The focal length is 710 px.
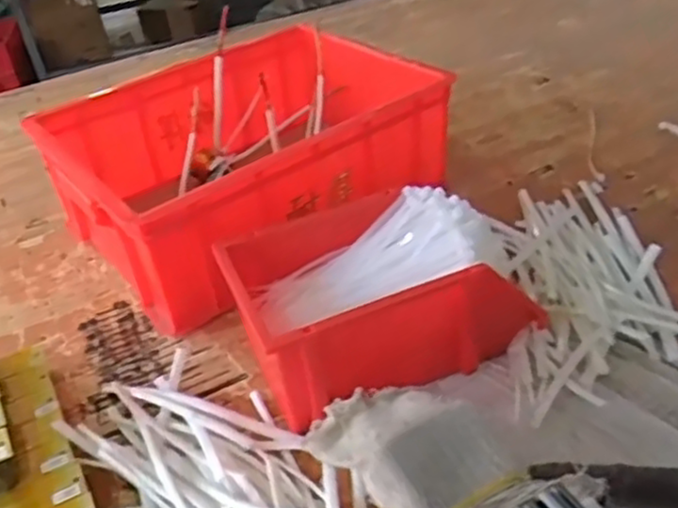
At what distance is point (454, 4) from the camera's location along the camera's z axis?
5.162 feet

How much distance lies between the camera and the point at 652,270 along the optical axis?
734 millimetres

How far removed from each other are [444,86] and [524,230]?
0.191 metres

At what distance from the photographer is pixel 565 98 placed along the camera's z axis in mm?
1145

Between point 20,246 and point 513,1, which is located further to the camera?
point 513,1

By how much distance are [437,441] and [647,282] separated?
15.00 inches

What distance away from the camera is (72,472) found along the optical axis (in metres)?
0.541

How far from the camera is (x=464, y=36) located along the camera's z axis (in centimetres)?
149.5

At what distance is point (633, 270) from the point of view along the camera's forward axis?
2.343 feet

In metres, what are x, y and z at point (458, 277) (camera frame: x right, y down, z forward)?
(0.094, 0.018, 0.562)

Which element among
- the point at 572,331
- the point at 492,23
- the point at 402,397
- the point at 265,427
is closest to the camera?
the point at 402,397

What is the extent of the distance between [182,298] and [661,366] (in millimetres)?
442

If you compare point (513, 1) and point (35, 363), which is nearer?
point (35, 363)

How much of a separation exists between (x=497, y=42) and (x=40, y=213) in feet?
3.184

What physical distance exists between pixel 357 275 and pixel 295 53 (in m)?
0.488

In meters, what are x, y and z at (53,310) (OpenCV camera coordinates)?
(-0.307, 0.061, 0.763)

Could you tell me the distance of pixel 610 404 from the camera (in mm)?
576

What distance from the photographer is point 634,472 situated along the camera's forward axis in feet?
1.653

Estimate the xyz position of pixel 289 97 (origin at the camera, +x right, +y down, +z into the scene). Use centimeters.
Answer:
(-7.3, -23.3, 105.2)

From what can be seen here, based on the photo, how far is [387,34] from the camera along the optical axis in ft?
5.034

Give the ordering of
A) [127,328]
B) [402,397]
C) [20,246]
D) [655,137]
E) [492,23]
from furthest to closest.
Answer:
[492,23] > [655,137] > [20,246] > [127,328] > [402,397]

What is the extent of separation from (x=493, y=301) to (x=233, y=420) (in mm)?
238

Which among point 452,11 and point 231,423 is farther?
point 452,11
